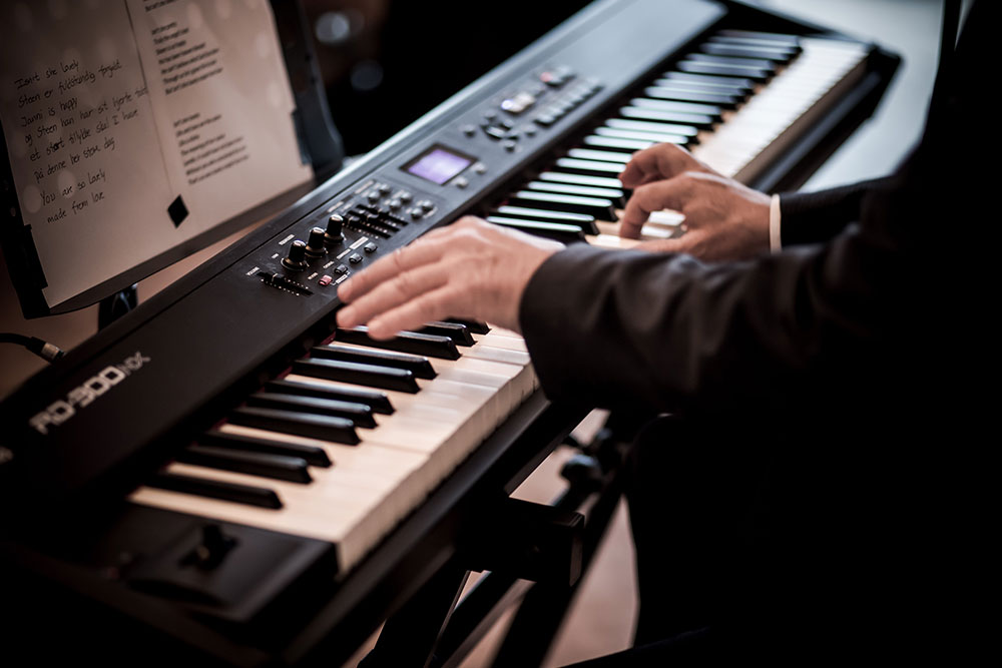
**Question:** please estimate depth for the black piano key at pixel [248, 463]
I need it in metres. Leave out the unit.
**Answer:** 0.97

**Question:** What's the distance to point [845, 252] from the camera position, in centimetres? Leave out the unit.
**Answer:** 90

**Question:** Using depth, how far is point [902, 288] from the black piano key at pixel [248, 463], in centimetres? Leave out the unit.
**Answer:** 44

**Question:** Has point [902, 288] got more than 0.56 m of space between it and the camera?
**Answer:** yep

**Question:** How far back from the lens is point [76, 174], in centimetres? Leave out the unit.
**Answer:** 114

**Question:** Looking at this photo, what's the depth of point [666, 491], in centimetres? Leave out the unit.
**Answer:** 132

